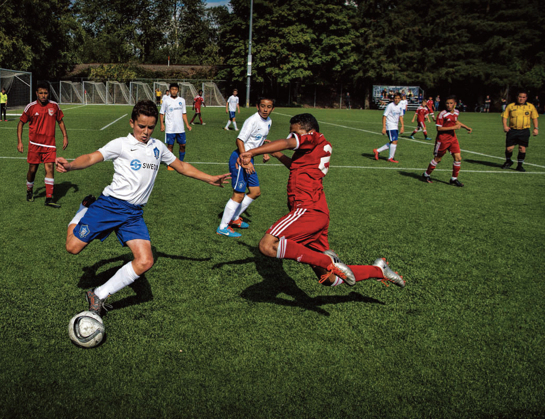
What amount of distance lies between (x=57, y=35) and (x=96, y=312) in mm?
51324

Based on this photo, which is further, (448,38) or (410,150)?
(448,38)

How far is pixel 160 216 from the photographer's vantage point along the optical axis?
26.4 ft

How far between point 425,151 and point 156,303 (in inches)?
619

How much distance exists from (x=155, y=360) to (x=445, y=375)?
8.13 feet

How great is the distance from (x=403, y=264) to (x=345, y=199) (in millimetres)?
3890

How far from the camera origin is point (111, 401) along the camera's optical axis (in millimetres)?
3287

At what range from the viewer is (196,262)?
597cm

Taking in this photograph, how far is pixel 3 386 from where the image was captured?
3387 millimetres

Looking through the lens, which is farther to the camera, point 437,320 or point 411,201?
point 411,201

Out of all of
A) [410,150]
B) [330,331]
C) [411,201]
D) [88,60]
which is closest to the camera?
[330,331]

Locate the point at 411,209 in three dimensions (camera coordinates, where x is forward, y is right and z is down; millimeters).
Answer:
(9281, 2915, 6)

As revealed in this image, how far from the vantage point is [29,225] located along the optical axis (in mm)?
7293

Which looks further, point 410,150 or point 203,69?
point 203,69

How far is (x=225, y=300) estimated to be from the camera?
4.93 metres

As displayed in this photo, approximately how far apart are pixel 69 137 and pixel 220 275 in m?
16.1

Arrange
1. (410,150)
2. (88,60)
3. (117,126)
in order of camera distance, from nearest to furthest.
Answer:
(410,150) < (117,126) < (88,60)

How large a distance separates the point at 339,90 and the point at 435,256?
55.9m

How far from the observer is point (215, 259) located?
6.13m

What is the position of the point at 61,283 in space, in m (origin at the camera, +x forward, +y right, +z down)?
(5.13, -2.45, 0.86)

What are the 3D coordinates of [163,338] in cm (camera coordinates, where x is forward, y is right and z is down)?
(414, -102, 120)

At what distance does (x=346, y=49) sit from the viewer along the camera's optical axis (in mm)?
56188

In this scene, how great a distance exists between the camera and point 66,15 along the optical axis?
47000mm
